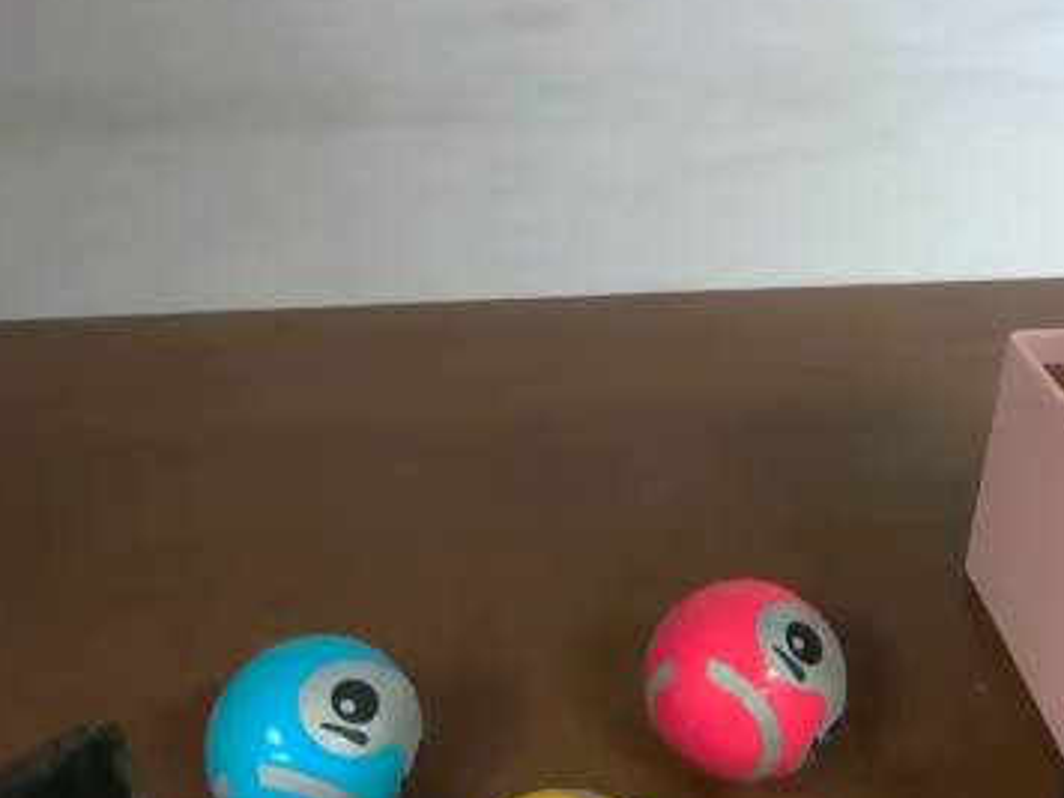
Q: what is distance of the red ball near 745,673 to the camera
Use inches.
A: about 10.6 in
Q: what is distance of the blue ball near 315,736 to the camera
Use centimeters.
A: about 25.1 cm
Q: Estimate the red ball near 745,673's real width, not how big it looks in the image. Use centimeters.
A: about 5.6 cm
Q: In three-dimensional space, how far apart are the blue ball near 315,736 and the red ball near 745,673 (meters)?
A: about 0.116 m
